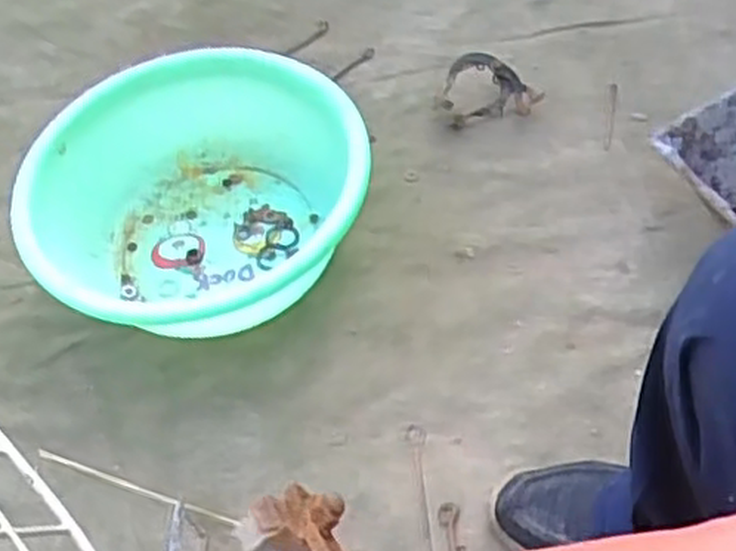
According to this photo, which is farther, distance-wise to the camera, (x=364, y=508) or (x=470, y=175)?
(x=470, y=175)

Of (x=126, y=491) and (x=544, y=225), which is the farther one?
(x=544, y=225)

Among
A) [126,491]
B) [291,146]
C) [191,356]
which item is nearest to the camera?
[126,491]

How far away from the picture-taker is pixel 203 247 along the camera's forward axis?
992 millimetres

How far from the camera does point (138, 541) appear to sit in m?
0.807

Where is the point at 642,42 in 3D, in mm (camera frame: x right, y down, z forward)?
(327, -278, 1069)

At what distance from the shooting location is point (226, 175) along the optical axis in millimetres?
1037

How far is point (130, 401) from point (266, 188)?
28.0cm

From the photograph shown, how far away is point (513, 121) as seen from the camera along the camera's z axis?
1031 mm

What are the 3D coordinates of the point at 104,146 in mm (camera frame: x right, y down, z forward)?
(-289, -141, 1002)

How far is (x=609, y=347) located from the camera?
2.820 feet

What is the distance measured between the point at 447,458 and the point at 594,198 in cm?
33.4

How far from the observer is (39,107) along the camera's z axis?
1.159 m

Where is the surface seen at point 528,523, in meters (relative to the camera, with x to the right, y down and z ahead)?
(0.131, 0.202, 0.735)

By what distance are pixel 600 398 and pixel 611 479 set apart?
0.125 m

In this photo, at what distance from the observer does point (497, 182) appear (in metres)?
0.986

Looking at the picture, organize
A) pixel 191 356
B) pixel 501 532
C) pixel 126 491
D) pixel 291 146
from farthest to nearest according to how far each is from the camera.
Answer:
1. pixel 291 146
2. pixel 191 356
3. pixel 126 491
4. pixel 501 532

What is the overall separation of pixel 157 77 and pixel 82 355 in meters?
0.304

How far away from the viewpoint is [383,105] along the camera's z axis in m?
1.080

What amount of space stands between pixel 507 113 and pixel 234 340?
41.1 cm

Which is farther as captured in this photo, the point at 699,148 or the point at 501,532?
the point at 699,148

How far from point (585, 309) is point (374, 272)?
0.221m

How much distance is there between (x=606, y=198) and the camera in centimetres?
95.7
